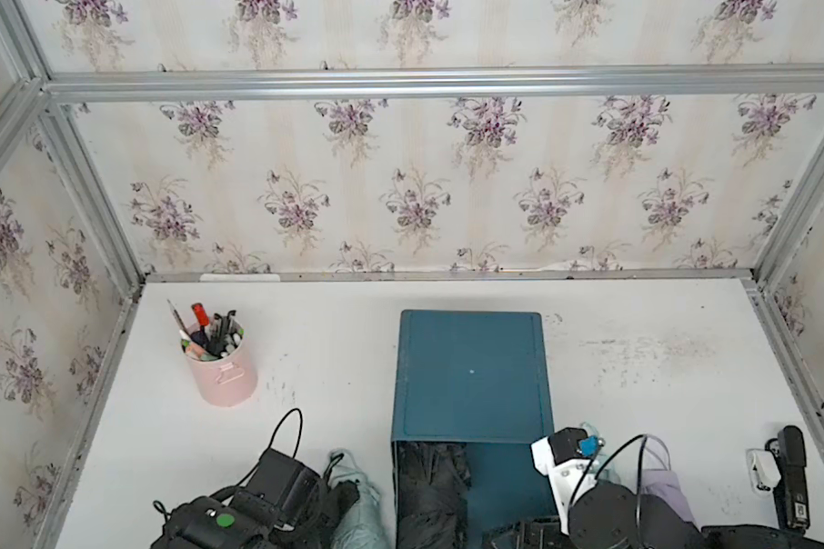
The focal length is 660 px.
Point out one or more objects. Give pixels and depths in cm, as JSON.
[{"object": "black stapler device", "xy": [779, 469], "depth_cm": 93.9}]
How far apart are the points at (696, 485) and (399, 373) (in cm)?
47.0
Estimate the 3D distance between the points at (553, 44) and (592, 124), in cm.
15.7
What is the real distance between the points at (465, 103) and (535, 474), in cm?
64.1
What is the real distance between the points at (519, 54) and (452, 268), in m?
0.422
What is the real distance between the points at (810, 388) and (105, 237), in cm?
124.5
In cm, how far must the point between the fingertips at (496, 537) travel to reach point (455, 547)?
6.0
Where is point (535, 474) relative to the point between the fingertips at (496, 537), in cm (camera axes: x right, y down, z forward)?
3.2, -7.2, -4.6
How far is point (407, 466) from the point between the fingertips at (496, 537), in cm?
13.8
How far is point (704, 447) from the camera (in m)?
0.995
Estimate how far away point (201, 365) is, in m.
0.976
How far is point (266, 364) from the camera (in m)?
1.111
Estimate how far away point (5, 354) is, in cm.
91.0
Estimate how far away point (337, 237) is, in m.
1.213
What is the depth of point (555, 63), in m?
0.975
